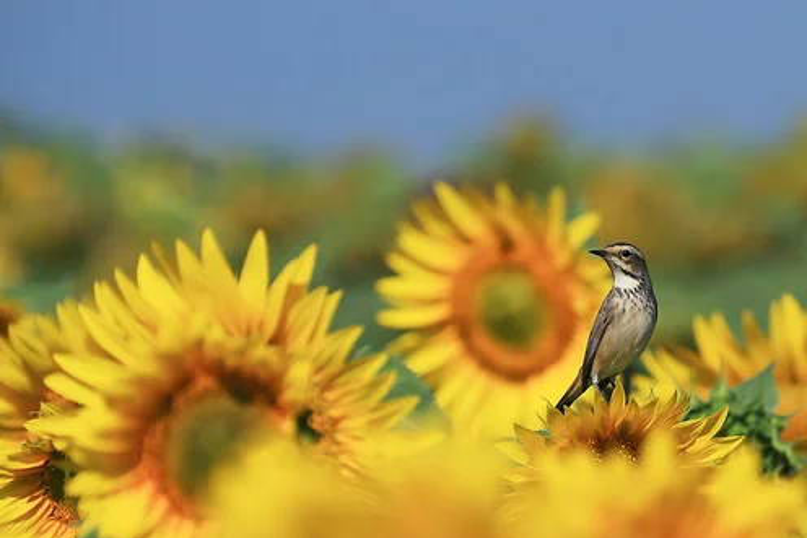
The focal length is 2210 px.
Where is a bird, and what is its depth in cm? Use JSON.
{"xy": [617, 324], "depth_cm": 159.3}
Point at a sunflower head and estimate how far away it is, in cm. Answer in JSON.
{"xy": [205, 394], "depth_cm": 136.4}
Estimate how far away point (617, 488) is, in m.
1.052
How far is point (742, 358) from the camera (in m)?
1.713
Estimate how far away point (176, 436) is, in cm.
136.6
